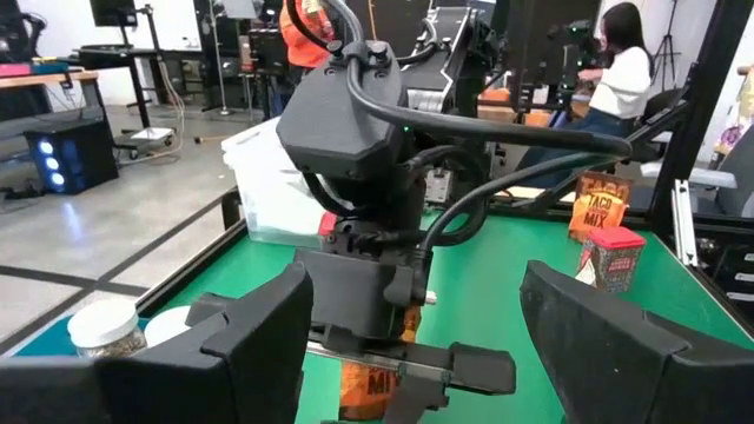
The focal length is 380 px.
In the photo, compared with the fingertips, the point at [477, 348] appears lower.
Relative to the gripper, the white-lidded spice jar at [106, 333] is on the left.
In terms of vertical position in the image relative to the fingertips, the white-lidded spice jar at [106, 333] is further down.
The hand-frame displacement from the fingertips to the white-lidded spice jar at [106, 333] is 230 mm to the left, 136 mm down and 154 mm forward.
